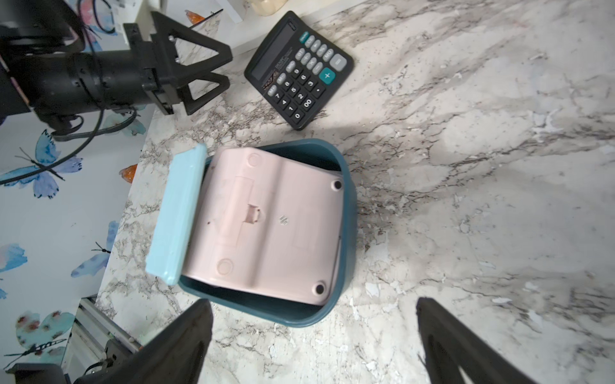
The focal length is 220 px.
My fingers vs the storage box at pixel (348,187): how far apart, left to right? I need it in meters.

For the storage box at pixel (348,187): 0.032 m to the right.

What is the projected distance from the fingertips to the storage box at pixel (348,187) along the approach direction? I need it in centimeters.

The storage box at pixel (348,187) is 10.7 cm ahead.

